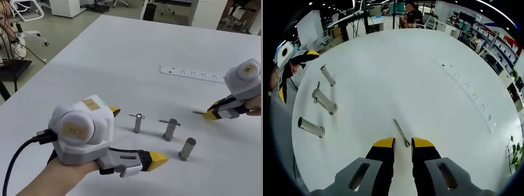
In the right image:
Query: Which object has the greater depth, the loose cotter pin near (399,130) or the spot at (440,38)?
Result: spot at (440,38)
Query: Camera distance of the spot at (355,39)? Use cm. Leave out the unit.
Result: 37.1
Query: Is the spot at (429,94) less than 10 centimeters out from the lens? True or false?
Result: False
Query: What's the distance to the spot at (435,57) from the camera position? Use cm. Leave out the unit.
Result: 25.8
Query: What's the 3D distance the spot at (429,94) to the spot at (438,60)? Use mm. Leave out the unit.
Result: 153
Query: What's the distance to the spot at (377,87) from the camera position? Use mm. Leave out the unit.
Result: 181
